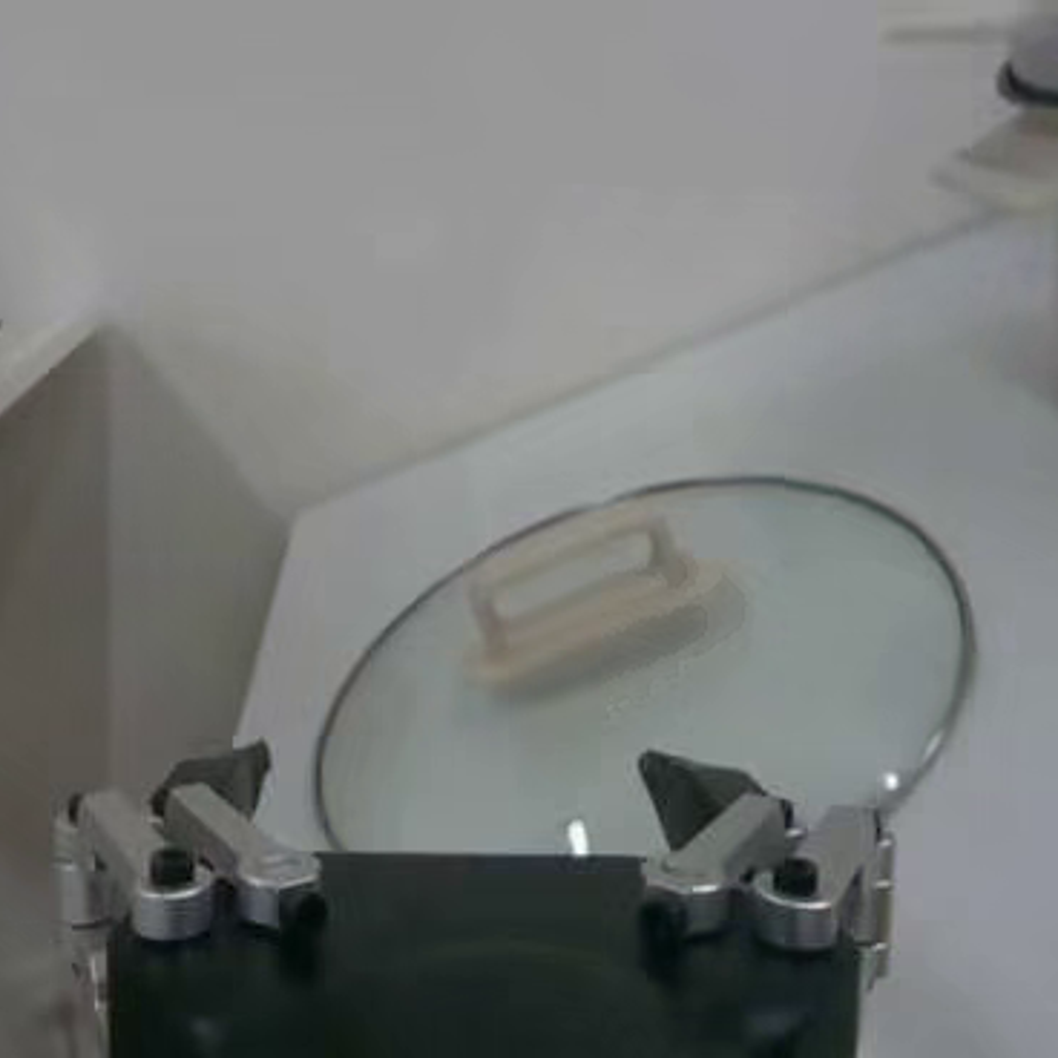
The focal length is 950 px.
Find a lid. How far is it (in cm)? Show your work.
Pixel: (720, 622)
Endpoints: (324, 733), (967, 609)
Size in pixels = √((967 - 324)² + (733 - 609)²) = 655 px
Physical size ≈ 28.1 cm
Depth = focal length · physical size / size in pixels = 950 · 28.1 / 655 = 40.8 cm
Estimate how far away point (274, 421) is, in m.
0.700
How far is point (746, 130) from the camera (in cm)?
60.3
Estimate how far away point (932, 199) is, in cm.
62.1
